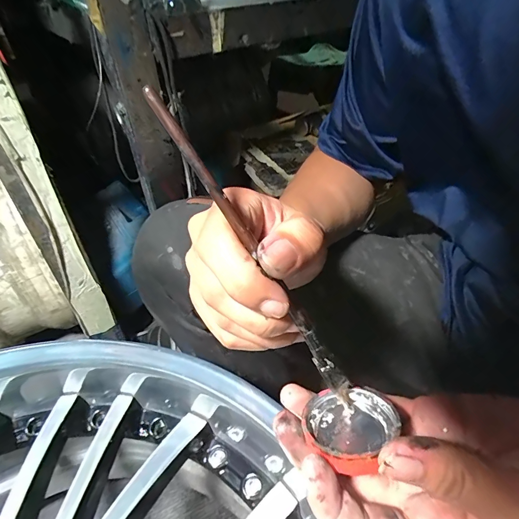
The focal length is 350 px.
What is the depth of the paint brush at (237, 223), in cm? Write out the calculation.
Opposite edges: (143, 87), (350, 402)
Actual size parallel to the image plane ≈ 17.0 cm
Size in pixels = √((350 - 143)² + (402 - 87)²) = 377 px
Distance = focal length × actual size / size in pixels = 350 × 17.0 / 377 = 15.8 cm
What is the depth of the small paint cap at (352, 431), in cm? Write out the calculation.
Opposite edges: (302, 429), (401, 429)
Actual size parallel to the image plane ≈ 4.8 cm
Size in pixels = 401 - 302 = 99 px
Distance = focal length × actual size / size in pixels = 350 × 4.8 / 99 = 17.0 cm
